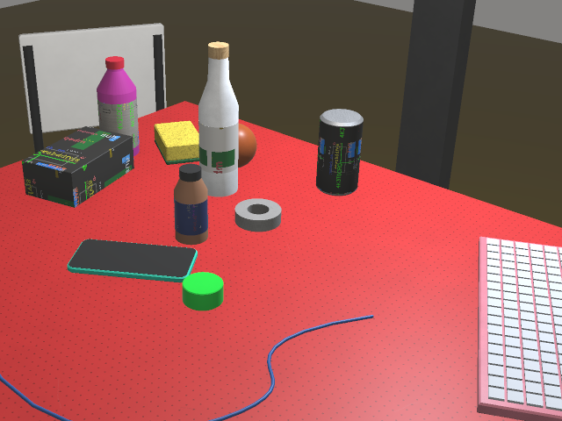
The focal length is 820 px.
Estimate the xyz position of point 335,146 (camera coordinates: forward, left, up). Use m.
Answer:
(1.233, -0.082, 0.096)

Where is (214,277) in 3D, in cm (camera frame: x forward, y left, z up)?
(101.0, 8.2, -8.3)

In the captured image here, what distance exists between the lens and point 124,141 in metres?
1.292

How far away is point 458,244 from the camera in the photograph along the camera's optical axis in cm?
115.5

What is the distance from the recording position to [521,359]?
2.976ft

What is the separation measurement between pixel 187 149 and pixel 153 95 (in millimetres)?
1223

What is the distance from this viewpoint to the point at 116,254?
1082 mm

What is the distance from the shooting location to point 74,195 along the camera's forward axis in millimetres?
1201

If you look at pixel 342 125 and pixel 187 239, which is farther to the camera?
pixel 342 125

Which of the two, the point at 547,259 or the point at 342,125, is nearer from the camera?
the point at 547,259

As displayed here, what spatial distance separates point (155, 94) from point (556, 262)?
5.497 feet

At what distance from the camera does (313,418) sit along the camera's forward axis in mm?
830

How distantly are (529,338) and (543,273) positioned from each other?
15.3 centimetres

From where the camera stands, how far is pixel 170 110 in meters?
1.573

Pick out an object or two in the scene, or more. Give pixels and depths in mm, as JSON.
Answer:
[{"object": "keyboard", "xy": [536, 335], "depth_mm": 942}, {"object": "bottle", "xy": [118, 102], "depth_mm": 1322}]

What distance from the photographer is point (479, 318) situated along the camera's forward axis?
97.4 centimetres

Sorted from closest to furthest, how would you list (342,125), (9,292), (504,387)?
(504,387) → (9,292) → (342,125)

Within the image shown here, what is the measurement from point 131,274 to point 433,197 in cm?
50.1
